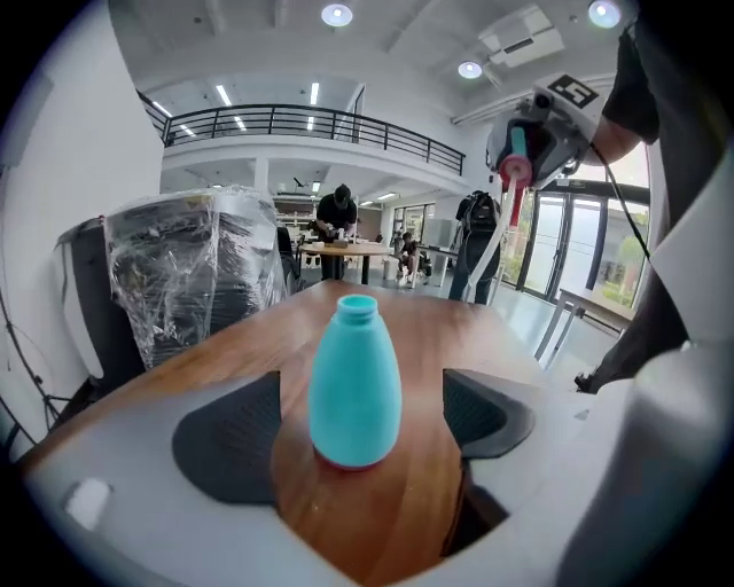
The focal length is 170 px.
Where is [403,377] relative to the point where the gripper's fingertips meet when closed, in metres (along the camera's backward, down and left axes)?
(-0.114, 0.073, -0.044)

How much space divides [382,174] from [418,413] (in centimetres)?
449.2

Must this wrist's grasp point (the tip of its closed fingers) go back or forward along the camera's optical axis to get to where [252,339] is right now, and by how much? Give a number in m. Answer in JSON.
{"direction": "forward", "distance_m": 0.154}

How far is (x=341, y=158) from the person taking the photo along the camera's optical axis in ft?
9.974

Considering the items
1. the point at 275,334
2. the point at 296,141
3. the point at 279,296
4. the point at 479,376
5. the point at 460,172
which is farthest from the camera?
the point at 460,172

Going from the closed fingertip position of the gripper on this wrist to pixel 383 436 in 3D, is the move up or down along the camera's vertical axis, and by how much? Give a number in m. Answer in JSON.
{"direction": "down", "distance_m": 0.046}

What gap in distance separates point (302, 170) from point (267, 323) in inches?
169.96

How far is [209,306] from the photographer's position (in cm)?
30.1

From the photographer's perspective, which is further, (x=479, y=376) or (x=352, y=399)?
(x=352, y=399)

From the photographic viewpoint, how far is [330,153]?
115.52 inches

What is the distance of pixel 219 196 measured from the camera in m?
0.306

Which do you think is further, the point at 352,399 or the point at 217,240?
the point at 217,240

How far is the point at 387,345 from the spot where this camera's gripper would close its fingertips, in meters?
0.016

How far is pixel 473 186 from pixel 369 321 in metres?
5.512

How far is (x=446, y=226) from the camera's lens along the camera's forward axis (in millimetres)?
4160

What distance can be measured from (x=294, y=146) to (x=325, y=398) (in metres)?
4.055

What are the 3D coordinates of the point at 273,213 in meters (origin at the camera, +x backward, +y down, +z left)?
(-0.599, -0.289, 0.360)

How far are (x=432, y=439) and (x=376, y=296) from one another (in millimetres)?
403

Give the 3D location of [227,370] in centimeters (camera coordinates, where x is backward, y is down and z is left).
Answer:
(-18.9, 11.6, 19.2)

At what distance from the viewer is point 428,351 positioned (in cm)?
28.3

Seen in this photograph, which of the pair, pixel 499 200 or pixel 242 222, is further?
pixel 499 200

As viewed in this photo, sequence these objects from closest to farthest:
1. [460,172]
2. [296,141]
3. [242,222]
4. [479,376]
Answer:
1. [479,376]
2. [242,222]
3. [296,141]
4. [460,172]

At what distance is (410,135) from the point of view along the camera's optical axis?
131.02 inches

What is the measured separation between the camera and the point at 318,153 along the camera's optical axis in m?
2.862

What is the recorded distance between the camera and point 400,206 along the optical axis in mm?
5360

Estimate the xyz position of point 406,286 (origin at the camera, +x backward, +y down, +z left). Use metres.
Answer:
(-3.109, -0.034, -0.742)

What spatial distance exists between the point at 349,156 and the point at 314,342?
395.6cm
